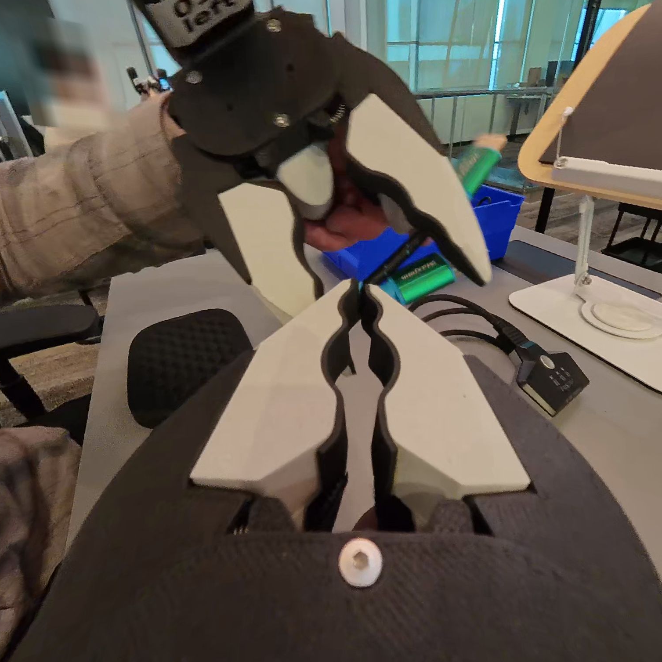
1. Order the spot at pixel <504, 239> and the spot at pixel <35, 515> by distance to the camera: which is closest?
The spot at pixel <35, 515>
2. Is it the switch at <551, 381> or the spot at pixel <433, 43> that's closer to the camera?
The switch at <551, 381>
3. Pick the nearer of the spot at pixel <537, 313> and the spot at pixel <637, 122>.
The spot at pixel <637, 122>
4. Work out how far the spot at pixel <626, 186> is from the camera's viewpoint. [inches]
About 12.3 inches
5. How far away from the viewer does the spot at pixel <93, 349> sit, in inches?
About 69.9 inches
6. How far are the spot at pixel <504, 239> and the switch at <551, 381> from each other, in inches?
About 13.6 inches
